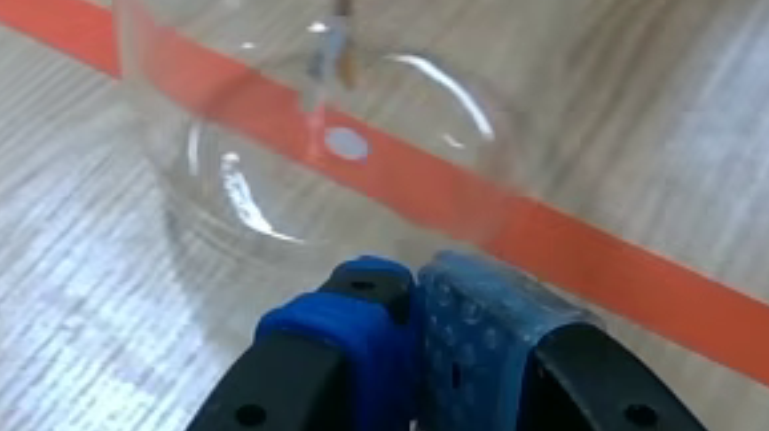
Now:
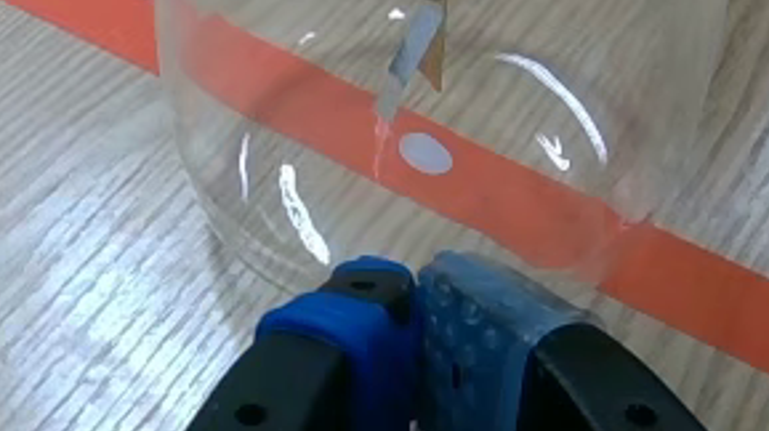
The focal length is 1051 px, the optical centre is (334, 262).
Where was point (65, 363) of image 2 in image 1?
[46, 314]
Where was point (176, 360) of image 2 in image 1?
[138, 310]
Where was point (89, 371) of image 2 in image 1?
[65, 320]
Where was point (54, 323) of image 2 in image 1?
[37, 283]
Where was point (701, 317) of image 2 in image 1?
[567, 272]
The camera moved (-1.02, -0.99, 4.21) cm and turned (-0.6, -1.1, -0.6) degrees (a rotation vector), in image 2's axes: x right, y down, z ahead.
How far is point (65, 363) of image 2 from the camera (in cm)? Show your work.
Same point in image 1: (46, 314)
Lens distortion: small
Without the rotation = (46, 314) rotated by (0.6, 1.1, 0.6) degrees = (67, 300)
Disparity in y = 300 - 363 = -63 px
Pixels from centre = 300 - 262 = 38 px
Depth = (focal length * move down - pixels from centre * move ahead) / disparity = (1051 * (-0.99) - 38 * 4.21) / (-63) = (-1040.49 - 159.98) / (-63) = -1200.47 / (-63) = 19.1 cm
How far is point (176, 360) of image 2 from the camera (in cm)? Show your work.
Same point in image 1: (138, 310)
Lens distortion: small
Without the rotation = (138, 310) rotated by (0.6, 1.1, 0.6) degrees = (158, 297)
Disparity in y = 297 - 360 = -63 px
Pixels from centre = 297 - 262 = 35 px
Depth = (focal length * move down - pixels from centre * move ahead) / disparity = (1051 * (-0.99) - 35 * 4.21) / (-63) = (-1040.49 - 147.35) / (-63) = -1187.84 / (-63) = 18.9 cm
